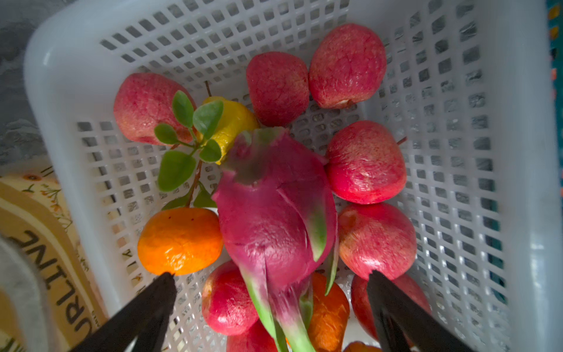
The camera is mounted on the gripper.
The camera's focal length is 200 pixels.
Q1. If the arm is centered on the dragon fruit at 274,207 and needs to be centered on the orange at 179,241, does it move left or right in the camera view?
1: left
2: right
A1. 1

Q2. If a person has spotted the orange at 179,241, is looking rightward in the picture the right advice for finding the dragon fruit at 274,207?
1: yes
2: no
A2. 1

